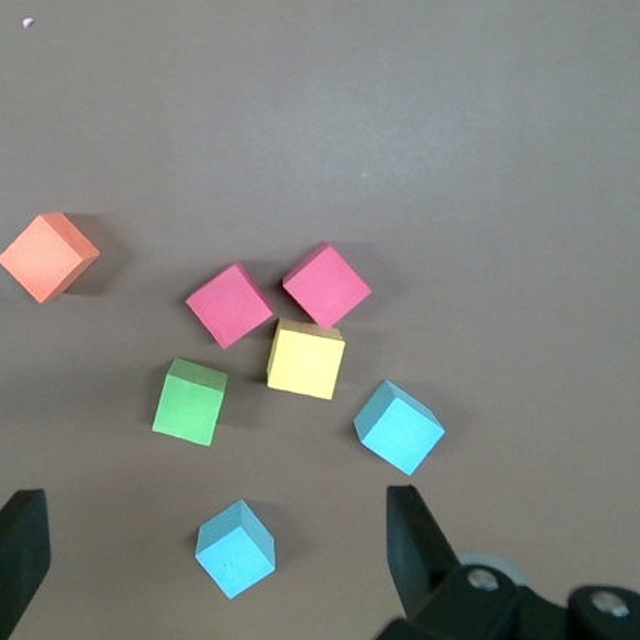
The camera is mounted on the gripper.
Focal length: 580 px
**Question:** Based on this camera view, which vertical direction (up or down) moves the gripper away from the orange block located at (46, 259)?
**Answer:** down

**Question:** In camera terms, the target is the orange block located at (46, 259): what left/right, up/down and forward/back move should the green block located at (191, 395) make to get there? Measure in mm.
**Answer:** 133 to the left, 131 up and 22 back

